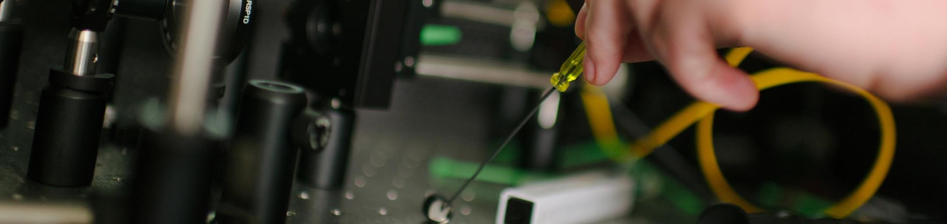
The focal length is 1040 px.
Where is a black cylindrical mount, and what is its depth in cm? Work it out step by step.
Location: (68, 129)
Edges: (54, 184), (82, 76)
Size in the image = √((82 − 54)² + (184 − 76)²) = 112 px
Physical size ≈ 7.0 cm
Distance = focal length × physical size / size in the image = 1040 × 7.0 / 112 = 65.0 cm
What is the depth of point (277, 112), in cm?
64.7
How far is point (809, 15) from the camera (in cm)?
51.0
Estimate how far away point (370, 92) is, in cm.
85.3
